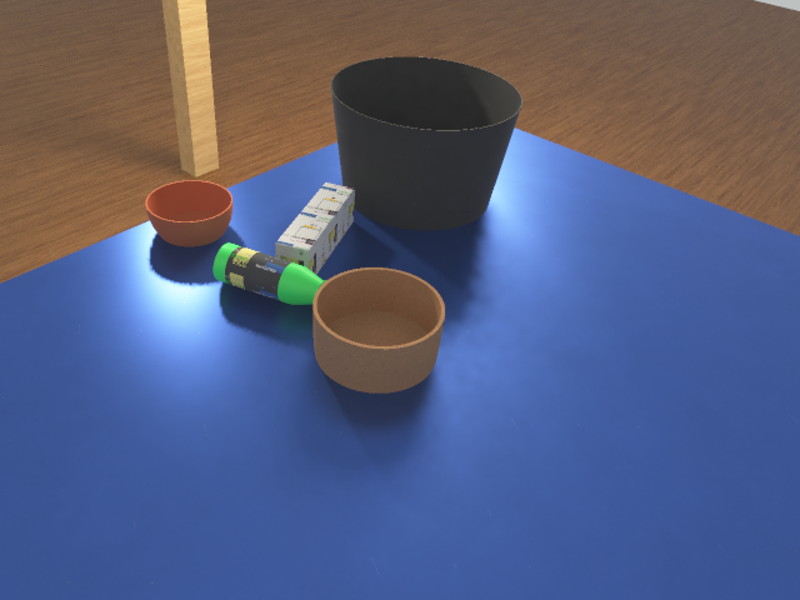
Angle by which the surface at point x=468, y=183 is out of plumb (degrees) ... 8 degrees
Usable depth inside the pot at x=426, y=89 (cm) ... 14.4cm
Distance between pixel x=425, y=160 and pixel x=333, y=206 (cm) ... 12.5cm
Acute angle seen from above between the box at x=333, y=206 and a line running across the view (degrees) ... 73 degrees
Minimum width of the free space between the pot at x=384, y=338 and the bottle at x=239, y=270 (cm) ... 0.6cm
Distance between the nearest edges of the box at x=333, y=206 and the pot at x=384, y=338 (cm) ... 6.5cm
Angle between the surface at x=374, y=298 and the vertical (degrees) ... 3 degrees
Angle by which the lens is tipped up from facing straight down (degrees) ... 53 degrees
